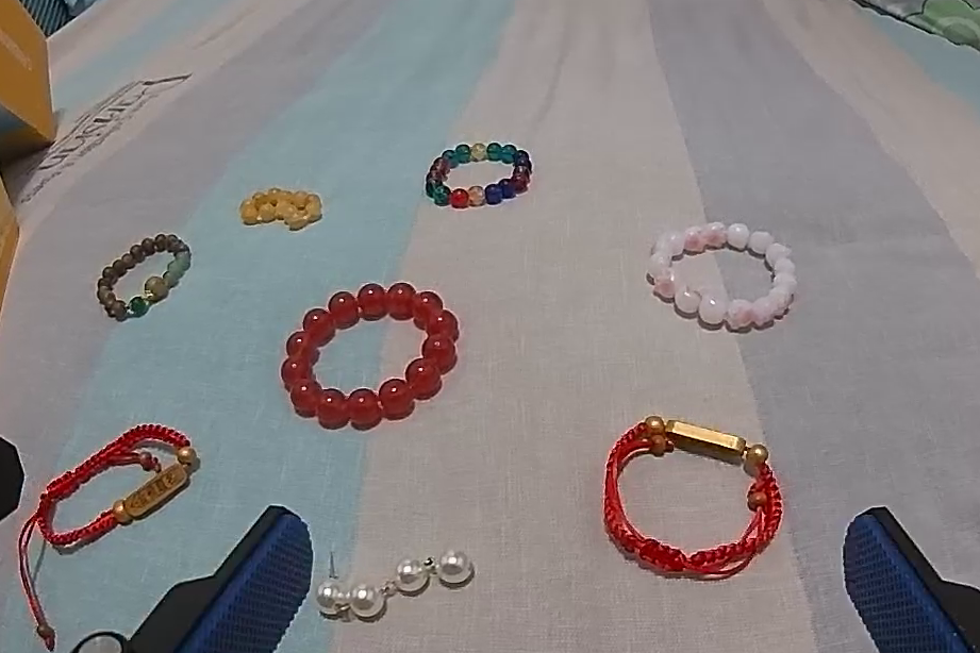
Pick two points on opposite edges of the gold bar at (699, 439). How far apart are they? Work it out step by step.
Actual span ~ 2.8 cm
Edges: (666, 429), (743, 452)
Span in the image = sqrt((743 - 666)**2 + (452 - 429)**2) = 80 px
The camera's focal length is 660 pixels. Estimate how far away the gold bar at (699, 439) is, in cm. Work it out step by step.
Distance from the camera = focal length * actual span / span in the image = 660 * 2.8 / 80 = 23.1 cm
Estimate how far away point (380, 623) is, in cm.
18.1
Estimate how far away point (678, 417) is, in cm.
24.2
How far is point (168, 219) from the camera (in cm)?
33.9
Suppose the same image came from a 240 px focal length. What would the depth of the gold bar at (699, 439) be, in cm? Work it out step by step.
Distance from the camera = focal length * actual span / span in the image = 240 * 2.8 / 80 = 8.4 cm
